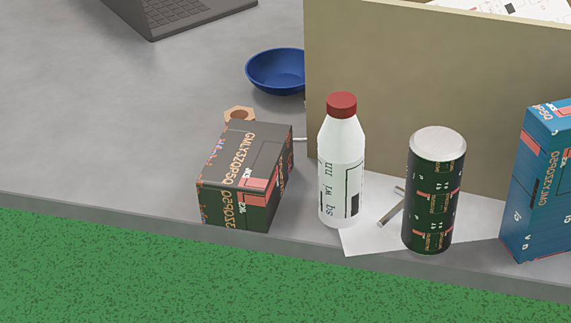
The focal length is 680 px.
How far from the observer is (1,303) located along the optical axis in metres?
1.499

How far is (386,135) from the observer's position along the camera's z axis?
30.62 inches

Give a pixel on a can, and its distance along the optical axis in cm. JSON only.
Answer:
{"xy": [431, 189], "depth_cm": 64.8}

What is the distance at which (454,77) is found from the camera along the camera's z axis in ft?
2.294

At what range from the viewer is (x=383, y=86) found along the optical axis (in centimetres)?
73.9

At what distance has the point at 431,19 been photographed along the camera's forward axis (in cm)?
67.1

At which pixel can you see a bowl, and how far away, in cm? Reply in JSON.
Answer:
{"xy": [277, 71], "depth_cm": 99.3}

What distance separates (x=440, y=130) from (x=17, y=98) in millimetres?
624

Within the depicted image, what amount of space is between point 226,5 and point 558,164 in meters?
0.691

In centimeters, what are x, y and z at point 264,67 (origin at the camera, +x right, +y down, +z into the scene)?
(-3.0, -13.6, 98.9)

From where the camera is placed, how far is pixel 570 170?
628mm

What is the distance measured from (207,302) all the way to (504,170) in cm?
88.9

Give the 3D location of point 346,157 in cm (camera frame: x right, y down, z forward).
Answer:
(6.1, -0.4, 68.4)

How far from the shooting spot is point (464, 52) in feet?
2.224

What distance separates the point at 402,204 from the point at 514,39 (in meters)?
0.217

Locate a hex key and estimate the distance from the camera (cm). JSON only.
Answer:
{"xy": [394, 209], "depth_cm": 75.5}

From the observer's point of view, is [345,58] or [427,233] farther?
[345,58]

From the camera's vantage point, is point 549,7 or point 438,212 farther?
point 549,7

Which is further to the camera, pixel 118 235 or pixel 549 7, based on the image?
pixel 118 235

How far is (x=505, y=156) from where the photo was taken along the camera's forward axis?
73.3 cm

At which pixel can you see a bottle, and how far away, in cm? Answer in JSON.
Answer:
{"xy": [341, 163], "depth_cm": 68.8}
